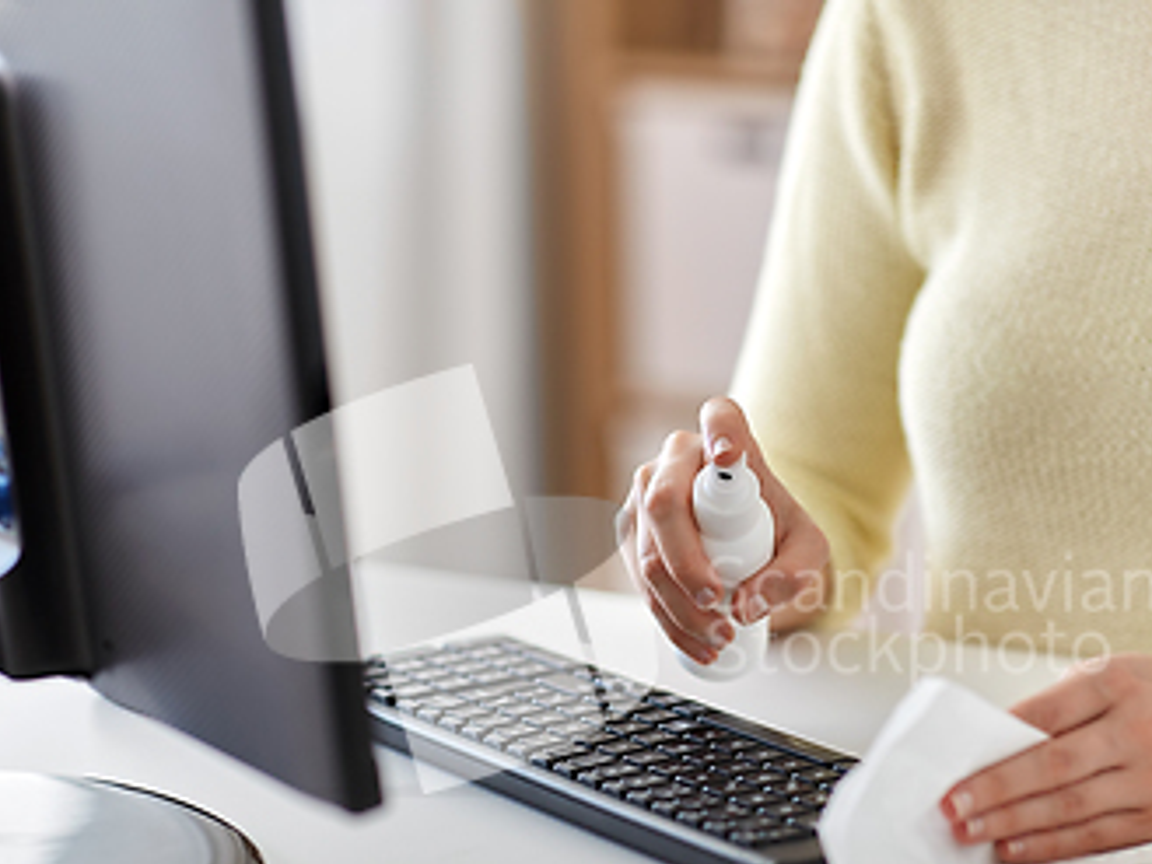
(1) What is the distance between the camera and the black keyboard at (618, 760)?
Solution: 1.271 metres.
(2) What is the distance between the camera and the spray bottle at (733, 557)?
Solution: 1.317 metres.
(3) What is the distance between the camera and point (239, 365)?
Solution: 1.021 metres.
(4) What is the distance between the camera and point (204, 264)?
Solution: 1.020 metres.
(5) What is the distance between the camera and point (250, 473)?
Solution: 1.039 metres.
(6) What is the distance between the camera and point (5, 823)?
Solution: 1.218 metres.
